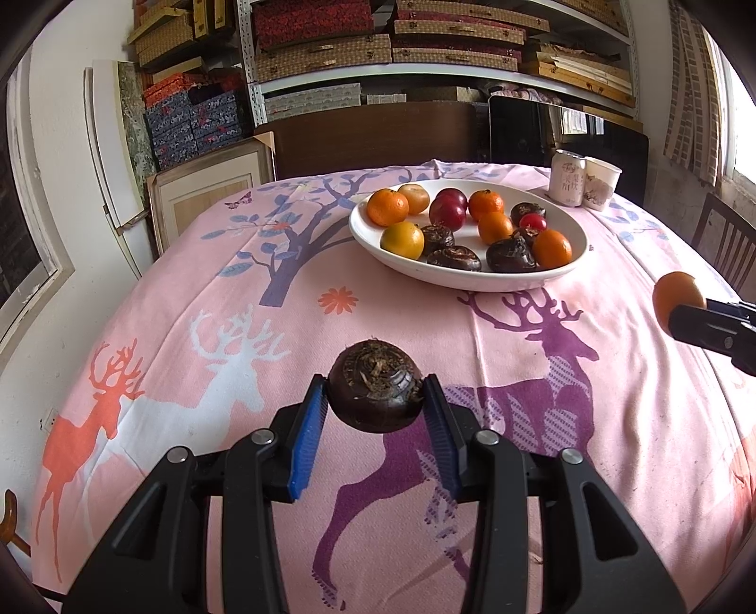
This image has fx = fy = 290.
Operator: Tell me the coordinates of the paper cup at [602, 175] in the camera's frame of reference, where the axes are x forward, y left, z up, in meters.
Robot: (0.326, -0.377, 0.223)
